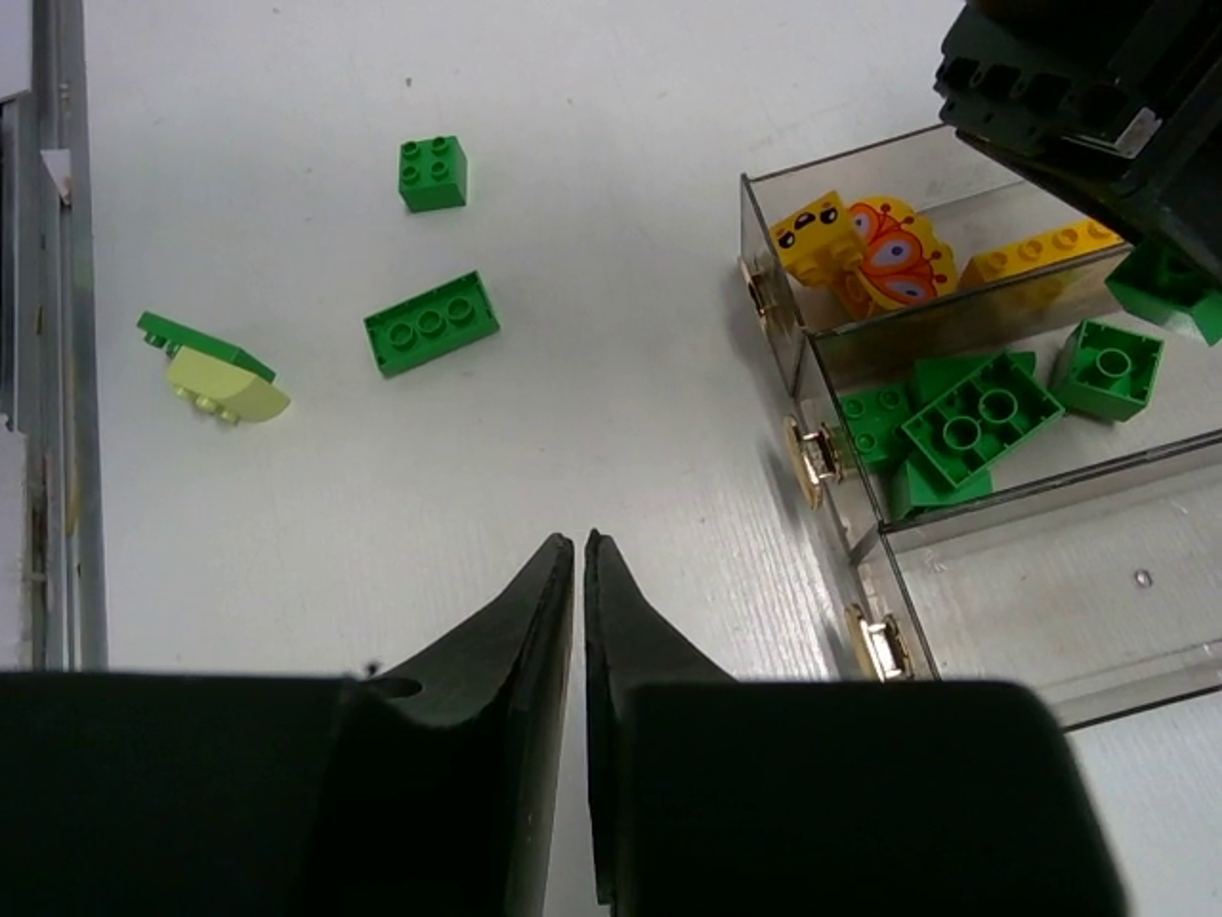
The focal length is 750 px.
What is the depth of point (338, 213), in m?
0.420
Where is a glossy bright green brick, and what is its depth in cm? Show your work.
Location: (430, 167)
Opposite edges: (433, 140), (433, 209)
Apparent size = 209 - 140 = 69 px
Real size ~ 3.5 cm
Depth = focal length * real size / apparent size = 750 * 3.5 / 69 = 38.0 cm
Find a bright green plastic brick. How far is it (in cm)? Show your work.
Location: (443, 319)
Opposite edges: (372, 350), (488, 300)
Apparent size = sqrt((488 - 372)**2 + (350 - 300)**2) = 126 px
Real size ~ 6.4 cm
Depth = focal length * real size / apparent size = 750 * 6.4 / 126 = 38.1 cm
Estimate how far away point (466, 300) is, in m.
0.377
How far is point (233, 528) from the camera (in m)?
0.370
